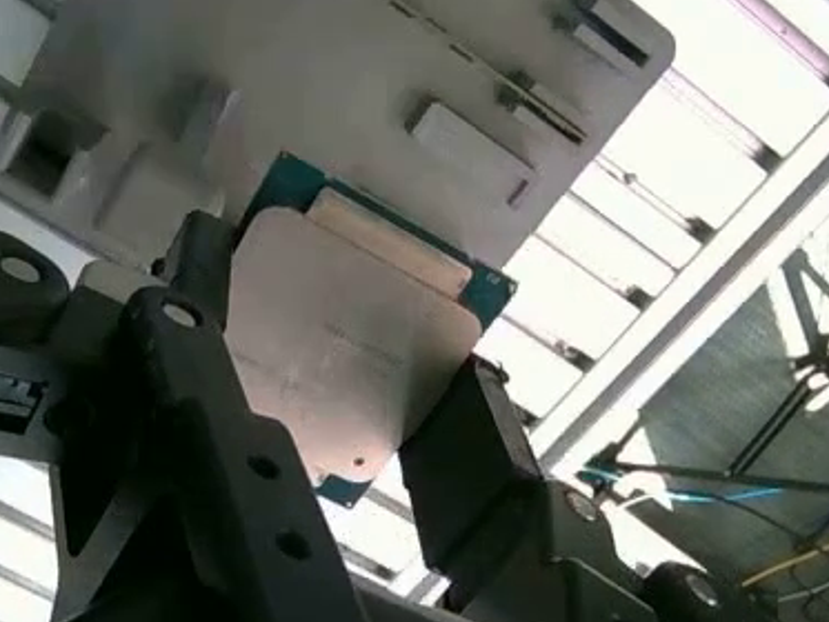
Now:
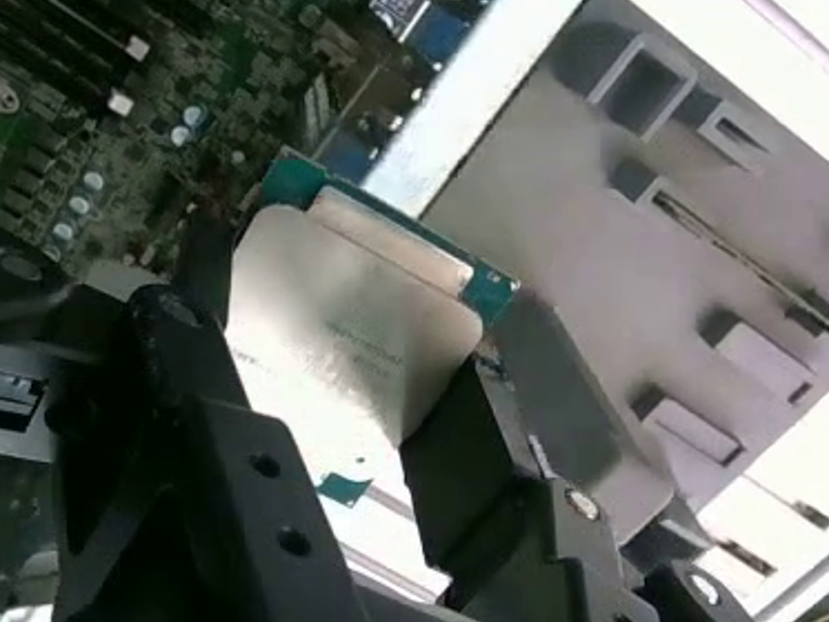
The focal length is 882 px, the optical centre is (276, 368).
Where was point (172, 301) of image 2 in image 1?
on the gripper
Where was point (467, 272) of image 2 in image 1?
moved
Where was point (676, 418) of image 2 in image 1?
hidden
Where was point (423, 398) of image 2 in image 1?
moved
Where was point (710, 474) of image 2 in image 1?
hidden
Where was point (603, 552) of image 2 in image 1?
on the gripper
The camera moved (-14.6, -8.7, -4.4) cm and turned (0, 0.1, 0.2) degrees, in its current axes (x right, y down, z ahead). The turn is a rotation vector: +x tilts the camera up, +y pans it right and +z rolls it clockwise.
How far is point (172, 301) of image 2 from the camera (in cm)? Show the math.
In image 1: it moves with the camera, so can't triangulate
Estimated depth ≈ 11.5 cm
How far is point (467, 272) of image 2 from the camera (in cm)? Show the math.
In image 1: it moved, so can't triangulate
Estimated depth ≈ 14.0 cm
